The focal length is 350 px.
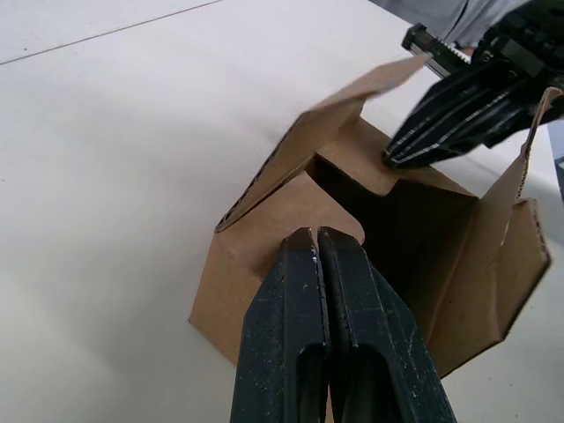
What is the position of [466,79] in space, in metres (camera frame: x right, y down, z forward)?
(0.080, -0.057, 0.150)

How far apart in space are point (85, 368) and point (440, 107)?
164 mm

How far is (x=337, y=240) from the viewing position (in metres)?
0.082

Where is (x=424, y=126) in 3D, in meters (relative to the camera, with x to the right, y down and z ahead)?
(0.057, -0.034, 0.140)

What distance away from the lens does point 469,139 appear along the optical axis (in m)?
0.139

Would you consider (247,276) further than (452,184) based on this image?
No

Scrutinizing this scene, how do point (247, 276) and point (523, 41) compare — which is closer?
point (247, 276)

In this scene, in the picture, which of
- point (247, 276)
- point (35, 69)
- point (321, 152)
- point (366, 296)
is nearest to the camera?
point (366, 296)

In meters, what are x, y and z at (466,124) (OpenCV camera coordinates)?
(0.074, -0.035, 0.138)

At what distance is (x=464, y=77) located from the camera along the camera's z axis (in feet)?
0.493

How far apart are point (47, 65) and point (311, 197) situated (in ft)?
0.622

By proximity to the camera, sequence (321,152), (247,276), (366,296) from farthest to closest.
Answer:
(321,152), (247,276), (366,296)

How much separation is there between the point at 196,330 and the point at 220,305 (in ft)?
0.101

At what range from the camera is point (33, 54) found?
8.02 inches

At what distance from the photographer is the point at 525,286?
69mm

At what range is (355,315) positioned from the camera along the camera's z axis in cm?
6.1

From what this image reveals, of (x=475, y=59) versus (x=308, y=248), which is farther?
(x=475, y=59)

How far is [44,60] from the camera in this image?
0.672 feet

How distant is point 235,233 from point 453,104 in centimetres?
10.9

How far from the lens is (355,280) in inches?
2.65

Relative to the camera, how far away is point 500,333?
7.0 centimetres

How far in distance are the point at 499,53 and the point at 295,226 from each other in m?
0.127

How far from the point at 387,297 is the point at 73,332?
0.108m
